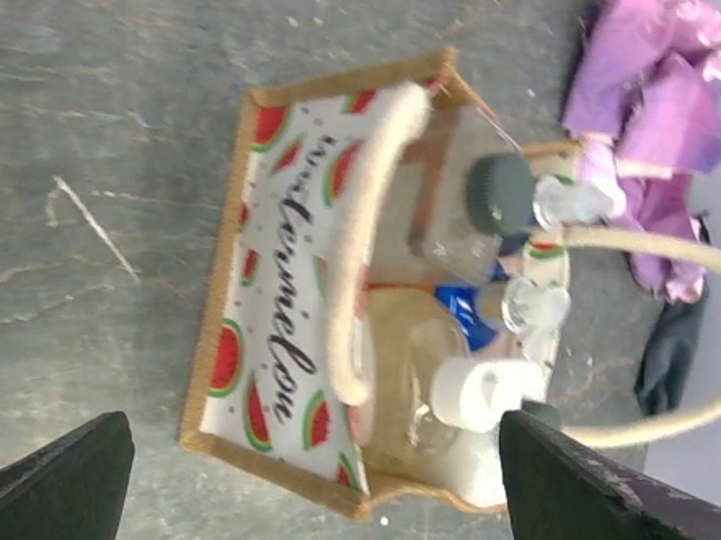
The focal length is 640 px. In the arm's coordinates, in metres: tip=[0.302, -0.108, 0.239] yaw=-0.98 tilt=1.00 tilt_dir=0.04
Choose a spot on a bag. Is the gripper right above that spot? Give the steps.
Bag: pixel (281, 387)
Where the gripper would land: (34, 353)
Offset right in the picture ≈ 0.099 m
Offset up in the picture ≈ -0.018 m
Picture right, in the arm's axes = (cos(yaw), sin(yaw)) = (cos(-0.98), sin(-0.98)) = (0.557, -0.830)
Picture up, in the arm's axes = (-sin(yaw), cos(yaw)) = (0.830, 0.557)
Move = offset right * picture right + offset up * picture up = 0.099 * (0.557, -0.830) + (-0.018) * (0.830, 0.557) = (0.040, -0.092) m
New position = tip + move = (0.302, -0.108) + (0.040, -0.092) = (0.342, -0.200) m
Length of the move = sqrt(0.040^2 + (-0.092)^2) = 0.100 m
Lined up (within 0.02 m)? 0.100 >= 0.02, so no
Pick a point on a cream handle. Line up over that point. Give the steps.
Cream handle: pixel (403, 121)
Where the gripper would land: (34, 353)
Offset right in the picture ≈ 0.116 m
Offset up in the picture ≈ 0.104 m
Picture right, in the arm's axes = (cos(yaw), sin(yaw)) = (cos(-0.98), sin(-0.98)) = (0.557, -0.830)
Picture up, in the arm's axes = (-sin(yaw), cos(yaw)) = (0.830, 0.557)
Move = offset right * picture right + offset up * picture up = 0.116 * (0.557, -0.830) + 0.104 * (0.830, 0.557) = (0.151, -0.038) m
New position = tip + move = (0.302, -0.108) + (0.151, -0.038) = (0.453, -0.146) m
Length of the move = sqrt(0.151^2 + (-0.038)^2) = 0.156 m
Lined up already (within 0.02 m)? 0.156 >= 0.02, so no
